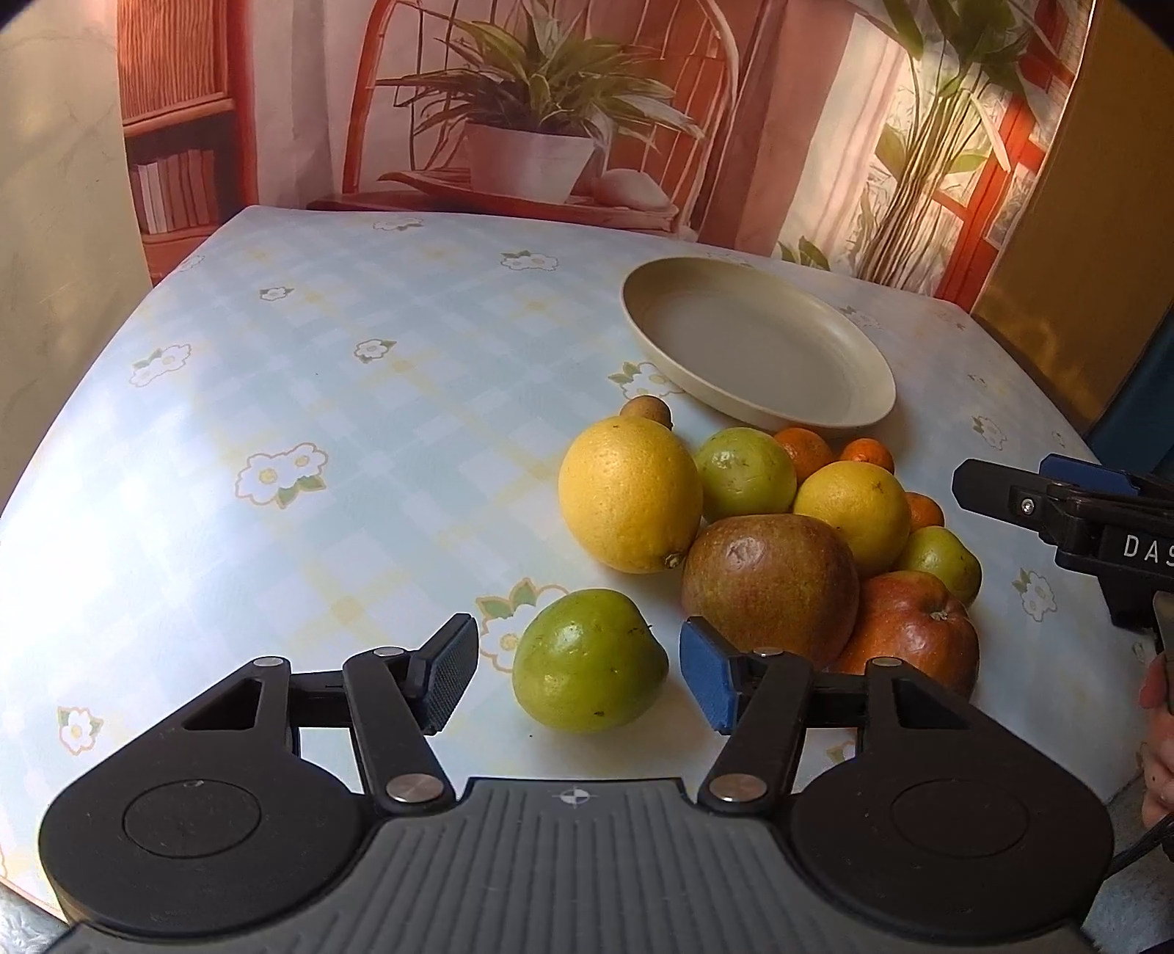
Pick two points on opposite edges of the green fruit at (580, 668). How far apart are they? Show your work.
Physical span ≈ 4.2 cm
Edge pixels: (522, 706), (648, 626)
Span in pixels = √((648 - 522)² + (706 - 626)²) = 149 px
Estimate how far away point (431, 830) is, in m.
0.05
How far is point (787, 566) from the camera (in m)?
0.16
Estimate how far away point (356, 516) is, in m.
0.22
